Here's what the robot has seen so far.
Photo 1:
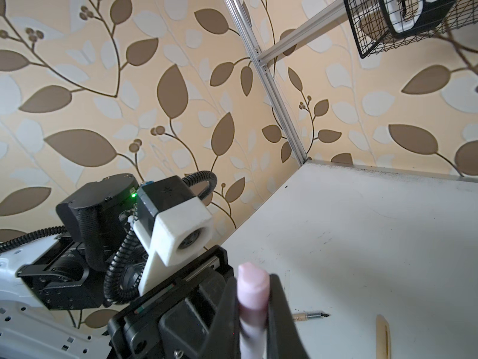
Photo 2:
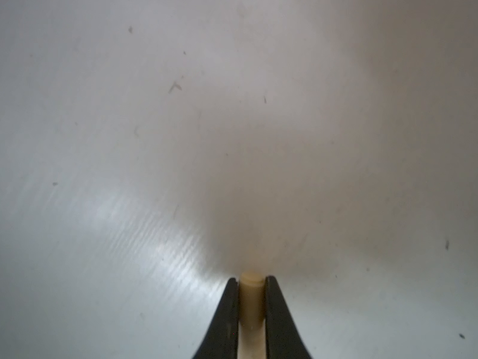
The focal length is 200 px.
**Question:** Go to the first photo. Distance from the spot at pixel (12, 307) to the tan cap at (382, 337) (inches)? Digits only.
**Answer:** 22.7

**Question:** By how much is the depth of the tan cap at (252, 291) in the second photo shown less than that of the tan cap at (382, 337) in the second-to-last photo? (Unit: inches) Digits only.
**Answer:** 8.1

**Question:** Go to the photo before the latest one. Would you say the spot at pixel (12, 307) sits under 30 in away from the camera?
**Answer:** Yes

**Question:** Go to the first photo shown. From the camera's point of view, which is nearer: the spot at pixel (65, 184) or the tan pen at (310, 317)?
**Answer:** tan pen at (310, 317)

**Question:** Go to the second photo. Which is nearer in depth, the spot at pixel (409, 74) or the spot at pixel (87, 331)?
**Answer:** spot at pixel (409, 74)

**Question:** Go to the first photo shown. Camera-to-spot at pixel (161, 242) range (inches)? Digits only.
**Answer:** 4.9

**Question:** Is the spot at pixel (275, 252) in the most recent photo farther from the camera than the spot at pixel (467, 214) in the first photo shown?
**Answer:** No

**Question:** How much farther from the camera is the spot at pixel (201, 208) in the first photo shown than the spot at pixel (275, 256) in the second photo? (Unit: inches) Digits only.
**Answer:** 1.1

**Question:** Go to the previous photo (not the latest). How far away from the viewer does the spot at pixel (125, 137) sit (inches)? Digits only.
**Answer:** 24.4

